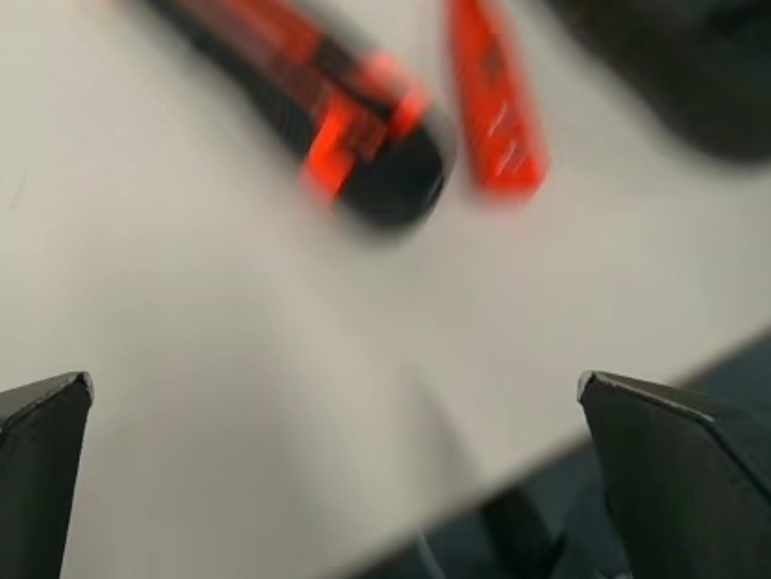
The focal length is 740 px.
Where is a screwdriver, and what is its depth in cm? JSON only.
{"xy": [503, 141], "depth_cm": 19.4}
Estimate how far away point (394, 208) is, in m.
0.18
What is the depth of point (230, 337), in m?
0.17
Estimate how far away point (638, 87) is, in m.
0.21
